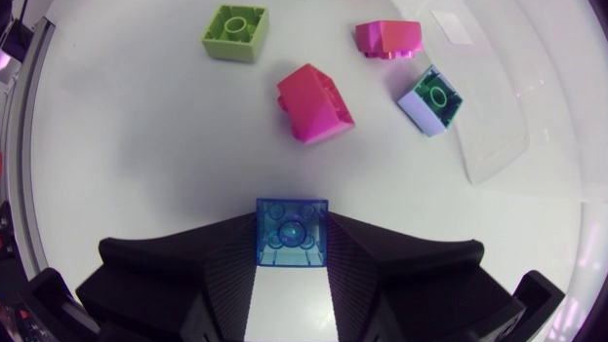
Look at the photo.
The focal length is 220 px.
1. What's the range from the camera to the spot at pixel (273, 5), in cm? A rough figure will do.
About 13 cm.
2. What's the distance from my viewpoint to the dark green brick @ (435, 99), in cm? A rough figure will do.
About 12 cm.
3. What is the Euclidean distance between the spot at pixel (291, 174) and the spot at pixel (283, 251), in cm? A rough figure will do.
About 4 cm.
